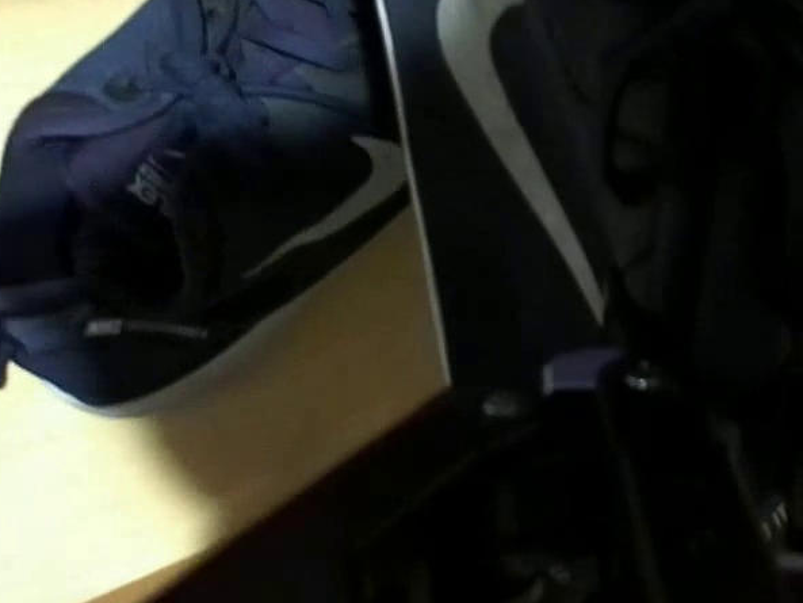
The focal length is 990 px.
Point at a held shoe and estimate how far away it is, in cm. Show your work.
Pixel: (202, 184)
Edges: (95, 47), (331, 273)
Size in pixels = sqrt((331 - 95)**2 + (273 - 47)**2) = 327 px
Physical size ~ 11.1 cm
Depth = focal length * physical size / size in pixels = 990 * 11.1 / 327 = 33.6 cm
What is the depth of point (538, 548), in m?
0.12
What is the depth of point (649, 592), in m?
0.08
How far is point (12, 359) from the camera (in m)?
0.35
